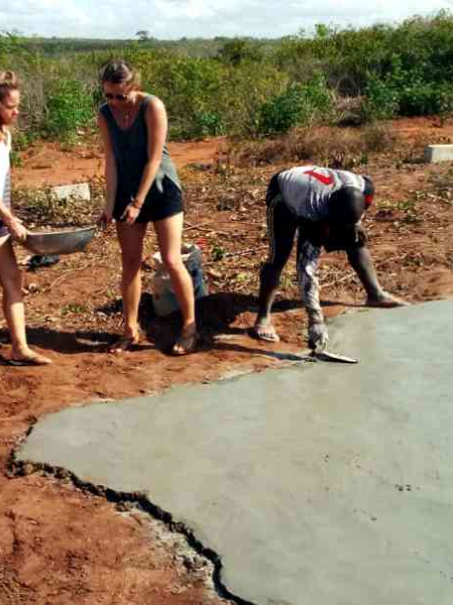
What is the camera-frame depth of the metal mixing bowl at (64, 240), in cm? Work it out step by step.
Edges: (21, 243), (94, 237)
True size across the view ≈ 37.3 cm
Apparent size = √((94 - 21)² + (243 - 237)²) = 73 px
Focal length ≈ 830 px
Distance = focal length × true size / apparent size = 830 × 37.3 / 73 = 424.1 cm
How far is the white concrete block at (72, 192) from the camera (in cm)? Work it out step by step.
Edges: (49, 191), (90, 191)
True size across the view ≈ 40.3 cm
Apparent size = 90 - 49 = 41 px
Distance = focal length × true size / apparent size = 830 × 40.3 / 41 = 815.8 cm
